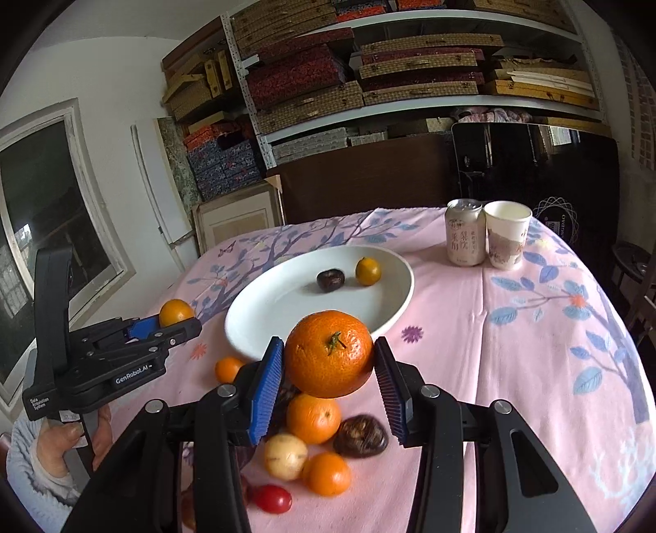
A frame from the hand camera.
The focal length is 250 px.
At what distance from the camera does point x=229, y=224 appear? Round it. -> 53 in
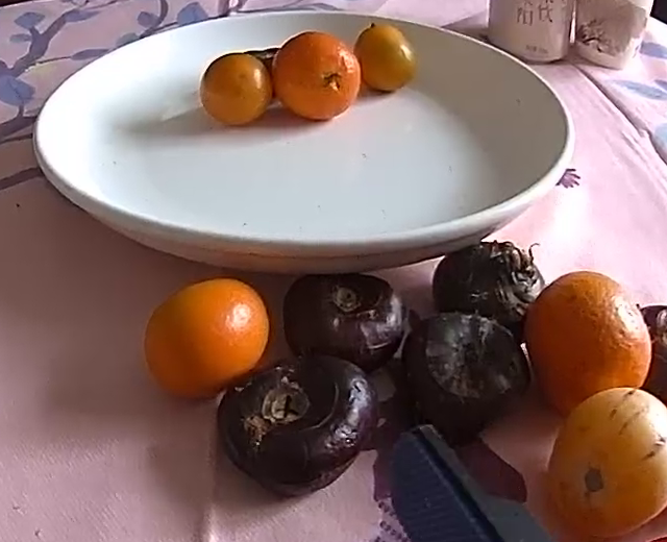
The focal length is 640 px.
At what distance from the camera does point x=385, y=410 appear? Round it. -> 8 in
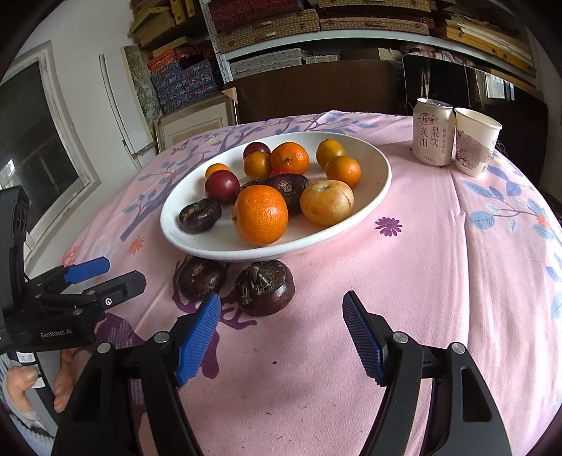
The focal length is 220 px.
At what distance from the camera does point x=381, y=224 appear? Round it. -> 7 in
